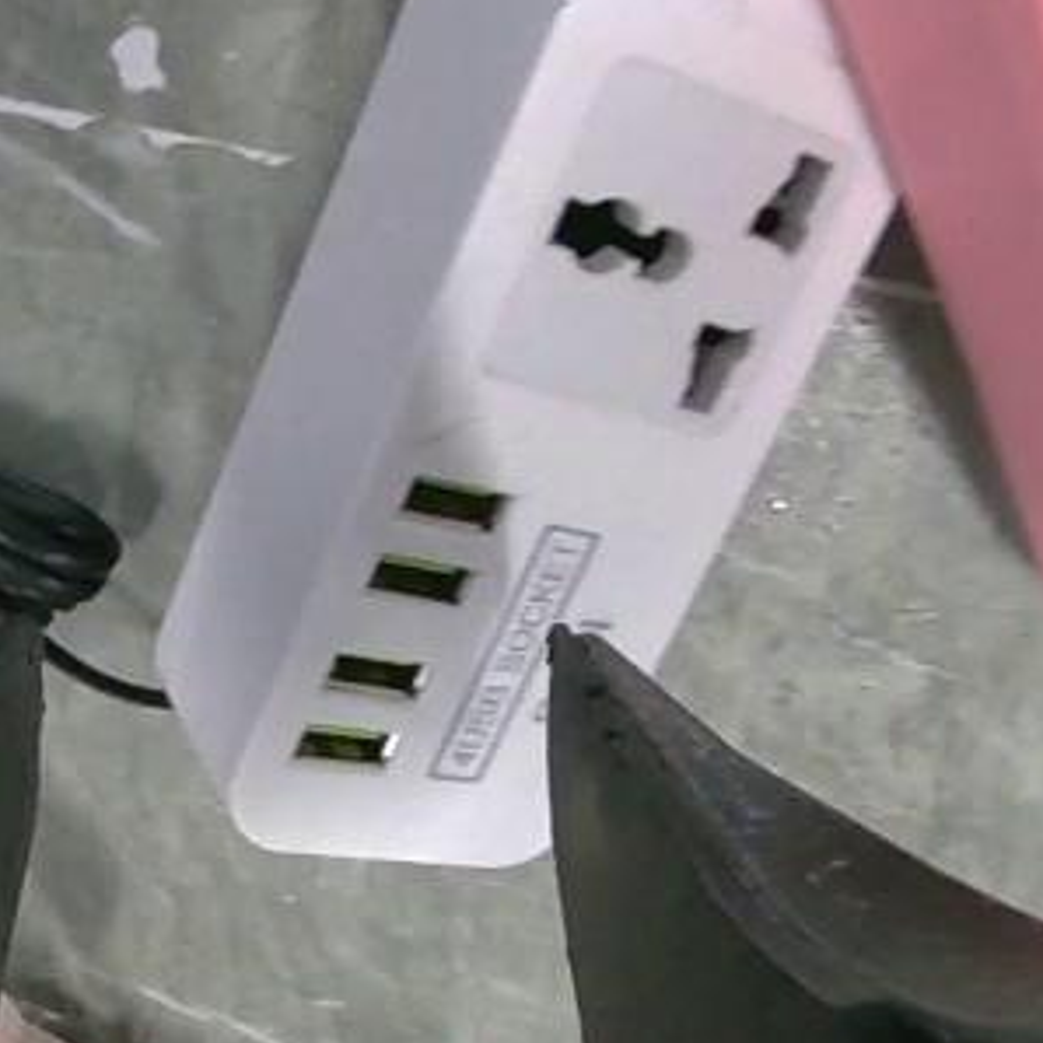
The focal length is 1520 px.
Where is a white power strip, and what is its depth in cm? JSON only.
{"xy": [610, 204], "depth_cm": 15.3}
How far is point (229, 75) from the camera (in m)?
0.185
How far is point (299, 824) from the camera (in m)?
0.175
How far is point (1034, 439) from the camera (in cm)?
17.3
